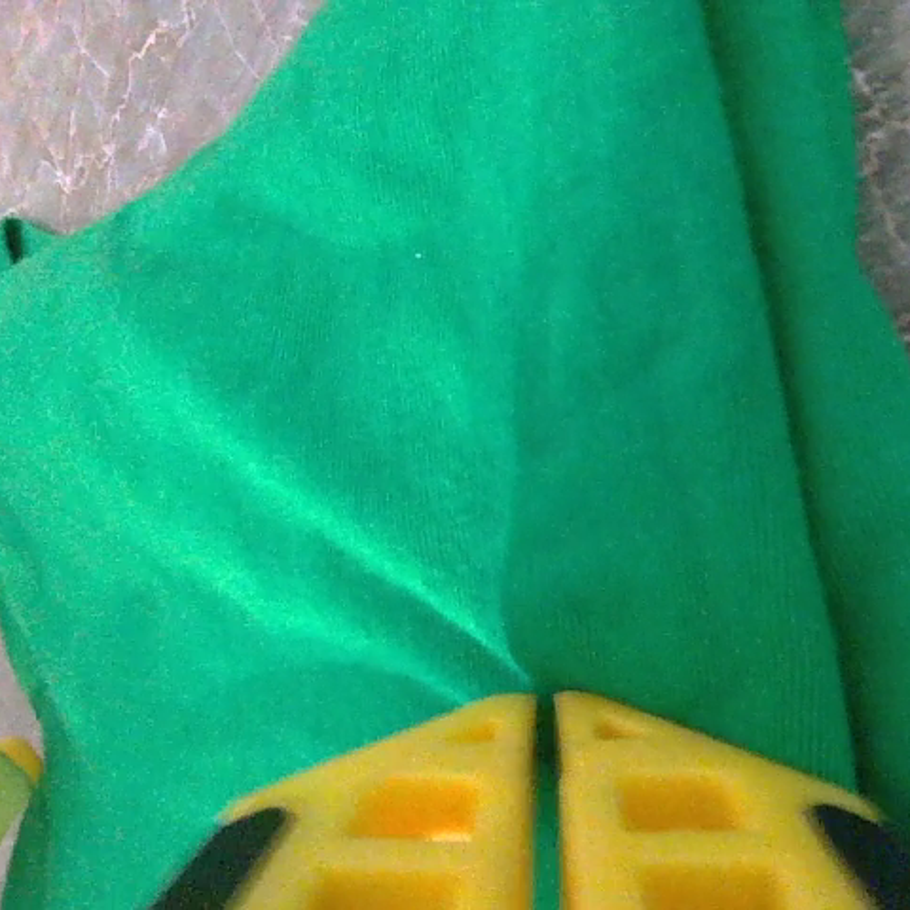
How far in the gripper's pointing direction does the green cloth at column 491, row 378 lie beyond the fingertips in m? Round it.
Answer:
0.03 m
In the gripper's frame of reference, is the green cloth at column 491, row 378 up or down from the jaws' axis, and how much in m? Round it.
Answer:
Up: 0.04 m
